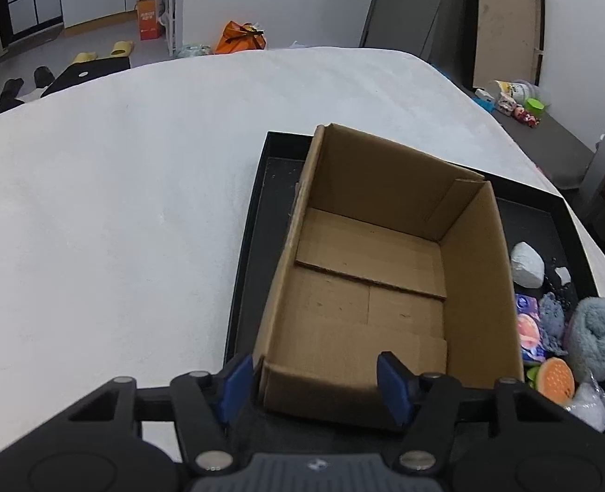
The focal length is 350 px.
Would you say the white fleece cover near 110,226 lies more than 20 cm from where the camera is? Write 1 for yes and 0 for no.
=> 1
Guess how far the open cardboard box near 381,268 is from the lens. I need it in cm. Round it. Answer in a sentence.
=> Measured from the camera, the open cardboard box near 381,268 is 29 cm away.
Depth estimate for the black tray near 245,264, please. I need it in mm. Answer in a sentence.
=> In camera coordinates, the black tray near 245,264 has a depth of 275 mm.
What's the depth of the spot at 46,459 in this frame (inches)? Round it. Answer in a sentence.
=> Seen from the camera, the spot at 46,459 lies at a depth of 2 in.
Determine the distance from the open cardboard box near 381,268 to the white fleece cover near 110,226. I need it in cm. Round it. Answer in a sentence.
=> The actual distance between the open cardboard box near 381,268 and the white fleece cover near 110,226 is close to 25 cm.
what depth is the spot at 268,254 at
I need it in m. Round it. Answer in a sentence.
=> Along the camera's viewing axis, the spot at 268,254 is 0.29 m out.
